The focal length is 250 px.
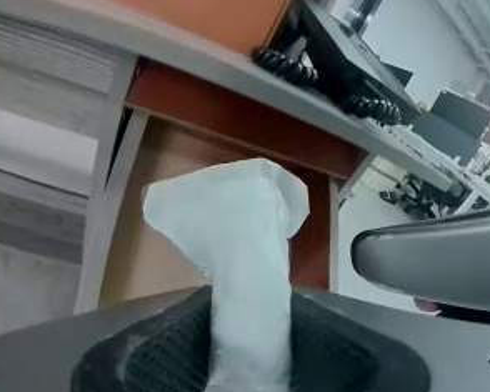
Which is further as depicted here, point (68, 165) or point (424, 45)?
point (424, 45)

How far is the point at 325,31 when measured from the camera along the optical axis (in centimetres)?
19.6

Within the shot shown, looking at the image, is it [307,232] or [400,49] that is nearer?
[307,232]

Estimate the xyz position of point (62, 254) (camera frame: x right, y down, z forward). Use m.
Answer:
(-0.341, 0.119, 0.412)

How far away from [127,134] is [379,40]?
391.9 cm

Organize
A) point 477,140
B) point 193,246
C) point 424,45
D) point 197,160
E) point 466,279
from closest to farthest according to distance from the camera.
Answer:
point 466,279
point 193,246
point 197,160
point 477,140
point 424,45

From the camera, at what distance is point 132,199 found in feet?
0.648

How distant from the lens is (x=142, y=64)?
0.139 metres

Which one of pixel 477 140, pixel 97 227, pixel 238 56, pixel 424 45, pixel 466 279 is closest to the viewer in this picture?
pixel 466 279

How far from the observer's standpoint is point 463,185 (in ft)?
7.051

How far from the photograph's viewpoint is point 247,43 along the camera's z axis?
19.1 centimetres

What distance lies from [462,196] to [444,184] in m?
2.929

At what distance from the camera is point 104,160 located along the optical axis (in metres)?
0.166

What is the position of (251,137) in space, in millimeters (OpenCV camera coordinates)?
(4, -44, 184)

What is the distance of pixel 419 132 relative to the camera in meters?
2.060

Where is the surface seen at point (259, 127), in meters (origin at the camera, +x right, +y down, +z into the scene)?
(0.011, -0.052, 0.183)

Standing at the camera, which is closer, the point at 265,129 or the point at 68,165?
the point at 265,129

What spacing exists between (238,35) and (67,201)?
1.612 feet

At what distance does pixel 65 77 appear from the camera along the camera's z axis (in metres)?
0.123

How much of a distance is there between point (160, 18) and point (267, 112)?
114 millimetres

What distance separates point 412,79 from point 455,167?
244.2cm

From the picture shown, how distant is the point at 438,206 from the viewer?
8.306ft

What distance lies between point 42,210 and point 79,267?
15.5 centimetres
